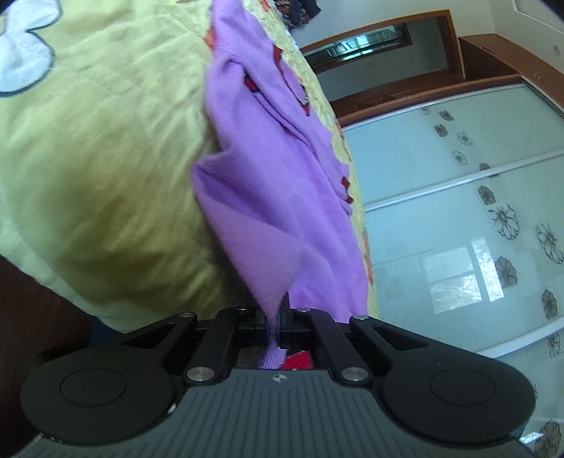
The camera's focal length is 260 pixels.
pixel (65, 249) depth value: 9 cm.
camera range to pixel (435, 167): 113 cm.
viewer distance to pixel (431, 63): 245 cm.
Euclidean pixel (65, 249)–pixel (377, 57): 460 cm.
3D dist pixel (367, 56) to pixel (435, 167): 341 cm.
